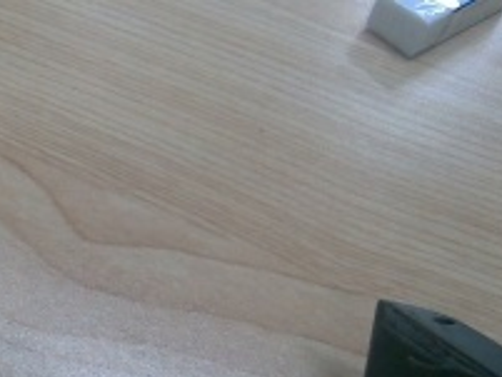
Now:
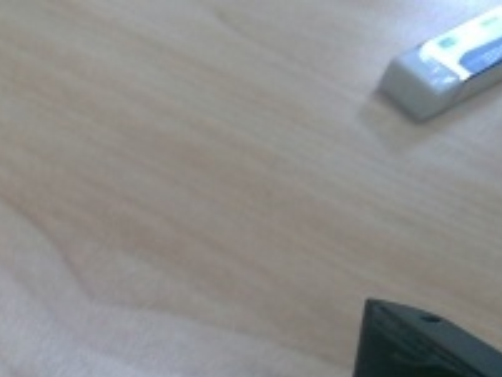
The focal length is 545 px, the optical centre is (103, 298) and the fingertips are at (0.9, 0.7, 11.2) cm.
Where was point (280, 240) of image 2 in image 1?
[276, 175]
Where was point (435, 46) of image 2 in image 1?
out of view
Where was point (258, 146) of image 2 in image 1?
[247, 86]
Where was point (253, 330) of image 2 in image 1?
[254, 262]
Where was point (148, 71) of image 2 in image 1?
[131, 21]
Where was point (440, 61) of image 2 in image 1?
out of view
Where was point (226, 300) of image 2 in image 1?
[223, 234]
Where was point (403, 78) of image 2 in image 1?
[390, 16]
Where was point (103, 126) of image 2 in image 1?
[87, 74]
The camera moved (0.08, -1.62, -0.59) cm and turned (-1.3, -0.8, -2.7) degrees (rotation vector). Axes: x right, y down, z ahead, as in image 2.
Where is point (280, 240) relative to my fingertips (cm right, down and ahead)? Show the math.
Same point in image 1: (276, 175)
Lens distortion: small
With the camera's turn undone = (276, 175) rotated by (1.3, 0.8, 2.7) degrees = (291, 170)
Disparity in y = 170 - 240 = -70 px
Pixels from centre = 170 - 298 = -128 px
Depth = (focal length · move down - pixels from centre · move ahead) / disparity = (545 · (-1.62) - (-128) · (-0.59)) / (-70) = (-882.9 - 75.52) / (-70) = -958.42 / (-70) = 13.7 cm
Right of the camera = (x - centre x) · depth / focal length = (280 - 103) · 13.7 / 545 = 4.4 cm
Down from the camera = (y - centre y) · depth / focal length = (240 - 298) · 13.7 / 545 = -1.5 cm
From the fingertips = (right, down, depth) - fingertips = (4.4, -1.5, 13.7) - (0.9, 0.7, 11.2) = (3.5, -2.2, 2.5) cm
Between the fingers? no
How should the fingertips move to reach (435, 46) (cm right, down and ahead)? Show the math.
Same point in image 1: out of view, so can't triangulate
Estimated depth ≈ 15.1 cm
Right of the camera ≈ 9.3 cm
Down from the camera ≈ -7.1 cm
From the fingertips = (right, down, depth) - fingertips = (9.3, -7.1, 15.1) - (0.9, 0.7, 11.2) = (8.4, -7.8, 3.9) cm
Between the fingers? no
